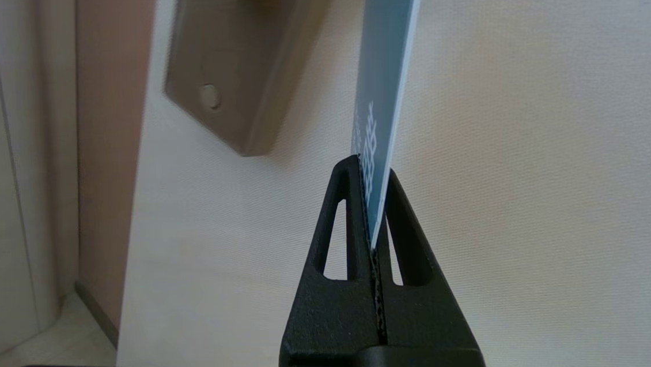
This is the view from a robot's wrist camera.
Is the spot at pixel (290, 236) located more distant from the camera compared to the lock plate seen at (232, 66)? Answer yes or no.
yes
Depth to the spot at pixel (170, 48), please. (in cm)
approximately 19.6 cm
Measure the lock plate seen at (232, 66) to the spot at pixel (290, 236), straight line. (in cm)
approximately 10.8 cm
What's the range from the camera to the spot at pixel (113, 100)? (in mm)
approximately 534 mm
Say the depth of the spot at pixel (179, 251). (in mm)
approximately 316 mm
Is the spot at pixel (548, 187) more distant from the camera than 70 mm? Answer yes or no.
yes
